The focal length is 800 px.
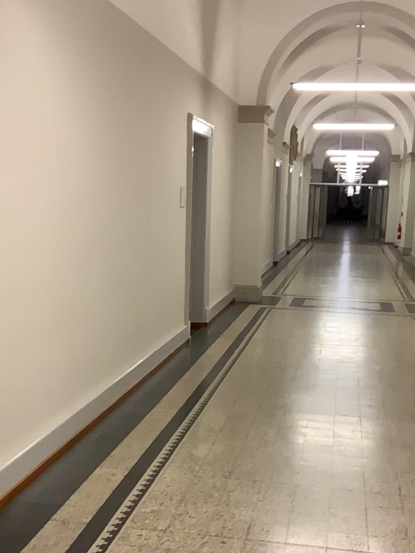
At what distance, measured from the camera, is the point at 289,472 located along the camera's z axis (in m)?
4.76

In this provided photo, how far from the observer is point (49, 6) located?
4751 mm

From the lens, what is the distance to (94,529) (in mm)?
3882

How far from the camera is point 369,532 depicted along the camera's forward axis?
12.9ft

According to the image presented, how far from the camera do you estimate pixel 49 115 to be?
4706 millimetres

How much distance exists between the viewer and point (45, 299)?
4.72m

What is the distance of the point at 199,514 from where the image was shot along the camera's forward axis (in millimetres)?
4124

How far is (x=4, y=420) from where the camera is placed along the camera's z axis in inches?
169
